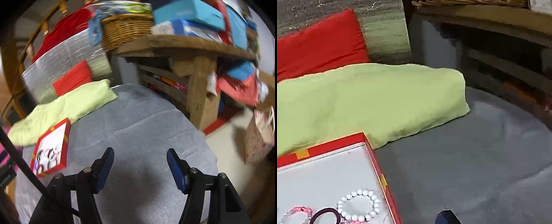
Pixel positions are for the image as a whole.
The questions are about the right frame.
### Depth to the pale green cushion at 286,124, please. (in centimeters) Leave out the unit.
43.6

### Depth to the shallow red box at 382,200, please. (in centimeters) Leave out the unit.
33.0

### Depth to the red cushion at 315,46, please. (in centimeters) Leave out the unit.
83.6

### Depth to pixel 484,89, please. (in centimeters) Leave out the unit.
104.1

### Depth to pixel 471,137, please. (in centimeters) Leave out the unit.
48.0

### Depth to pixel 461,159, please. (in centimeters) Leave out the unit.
41.9

